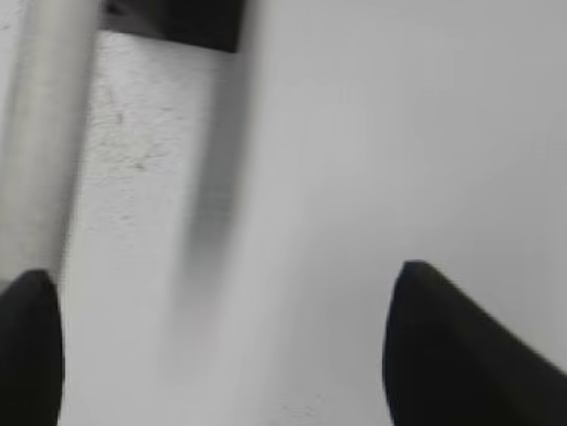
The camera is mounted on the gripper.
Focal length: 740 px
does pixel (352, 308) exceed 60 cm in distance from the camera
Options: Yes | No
No
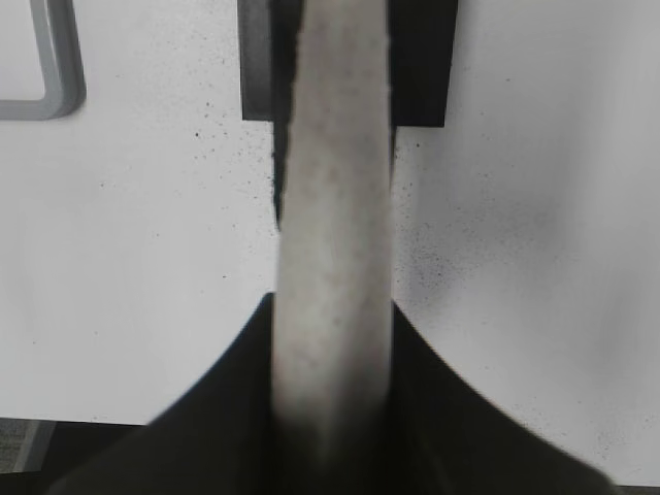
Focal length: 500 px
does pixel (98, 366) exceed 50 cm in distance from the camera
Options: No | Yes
No
